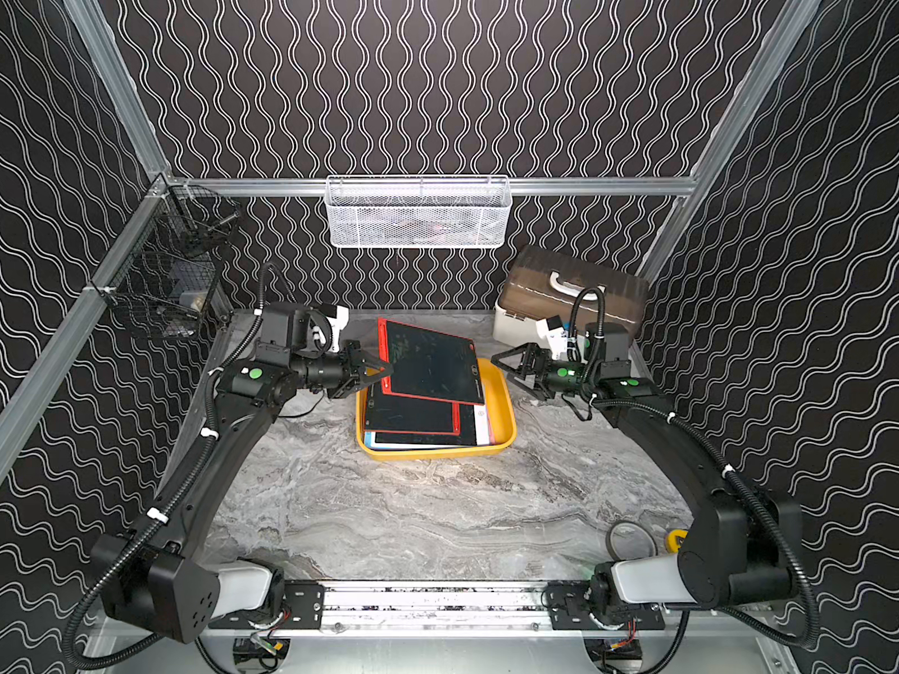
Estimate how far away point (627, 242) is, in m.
1.089
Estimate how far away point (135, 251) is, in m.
0.787
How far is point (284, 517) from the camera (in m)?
0.865
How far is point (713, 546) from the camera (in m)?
0.434
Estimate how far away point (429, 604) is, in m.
0.769
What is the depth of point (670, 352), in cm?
106.2
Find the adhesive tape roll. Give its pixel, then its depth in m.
(626, 539), 0.834 m
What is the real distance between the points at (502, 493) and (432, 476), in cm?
15.3
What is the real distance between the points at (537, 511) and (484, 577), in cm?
17.5
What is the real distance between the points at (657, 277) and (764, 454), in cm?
52.8
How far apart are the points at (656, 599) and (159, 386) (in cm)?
100.3
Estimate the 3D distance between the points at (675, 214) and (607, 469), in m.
0.625
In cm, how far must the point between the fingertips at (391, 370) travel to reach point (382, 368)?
1.6
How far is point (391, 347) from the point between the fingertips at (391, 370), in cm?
4.8
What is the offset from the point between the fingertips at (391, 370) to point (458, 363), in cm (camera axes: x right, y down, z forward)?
12.7, -1.1, 10.1
